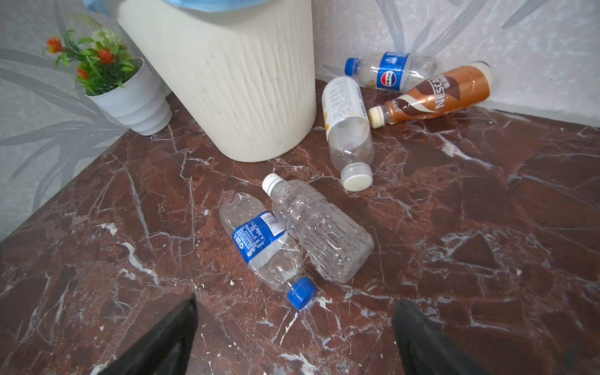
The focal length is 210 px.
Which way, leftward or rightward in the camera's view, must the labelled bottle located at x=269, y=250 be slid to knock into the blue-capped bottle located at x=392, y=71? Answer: rightward
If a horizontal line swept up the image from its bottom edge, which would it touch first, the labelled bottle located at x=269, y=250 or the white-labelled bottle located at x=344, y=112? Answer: the labelled bottle
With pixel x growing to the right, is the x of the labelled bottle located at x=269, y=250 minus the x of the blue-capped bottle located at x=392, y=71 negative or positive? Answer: negative
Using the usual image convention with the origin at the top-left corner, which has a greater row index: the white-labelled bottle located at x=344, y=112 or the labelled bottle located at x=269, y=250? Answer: the labelled bottle
